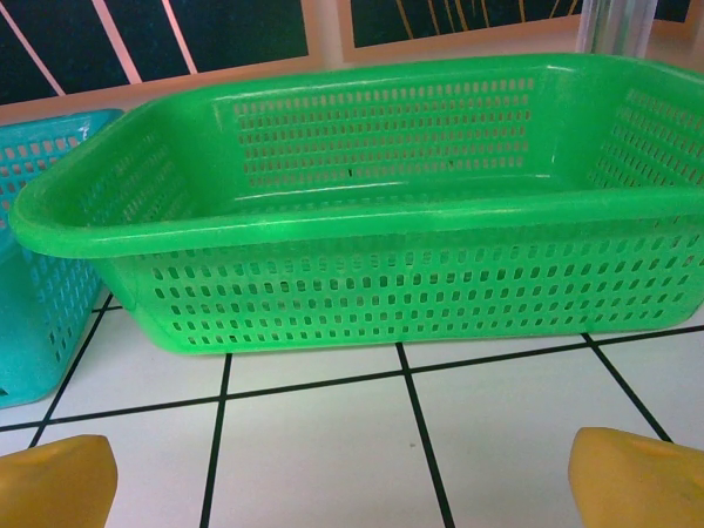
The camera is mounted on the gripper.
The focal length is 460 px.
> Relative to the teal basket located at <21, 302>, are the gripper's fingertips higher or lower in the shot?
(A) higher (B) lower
B
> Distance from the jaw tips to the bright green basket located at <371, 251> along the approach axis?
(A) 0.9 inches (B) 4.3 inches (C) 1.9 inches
B
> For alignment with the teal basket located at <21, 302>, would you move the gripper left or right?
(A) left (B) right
A
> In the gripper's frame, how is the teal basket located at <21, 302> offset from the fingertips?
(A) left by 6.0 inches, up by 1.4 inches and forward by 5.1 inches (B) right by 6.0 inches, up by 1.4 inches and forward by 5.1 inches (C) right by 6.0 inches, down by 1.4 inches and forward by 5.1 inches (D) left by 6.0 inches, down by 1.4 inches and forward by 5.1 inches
D
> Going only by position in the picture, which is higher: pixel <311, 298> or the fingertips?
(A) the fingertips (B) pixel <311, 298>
B
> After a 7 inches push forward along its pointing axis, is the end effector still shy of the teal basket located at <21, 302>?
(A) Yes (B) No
B
